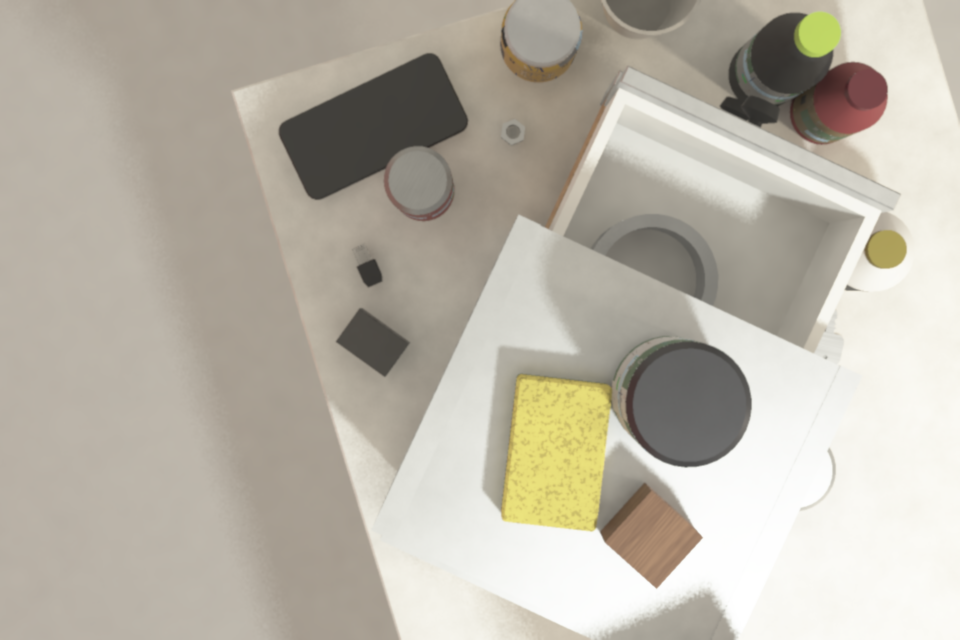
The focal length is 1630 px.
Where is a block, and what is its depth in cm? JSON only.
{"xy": [372, 342], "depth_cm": 136.1}
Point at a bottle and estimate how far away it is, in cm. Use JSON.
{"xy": [840, 104], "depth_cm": 125.2}
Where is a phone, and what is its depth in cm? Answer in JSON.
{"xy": [372, 125], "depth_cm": 138.3}
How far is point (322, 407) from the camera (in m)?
2.267
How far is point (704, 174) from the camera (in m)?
1.213
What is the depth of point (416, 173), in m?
1.258
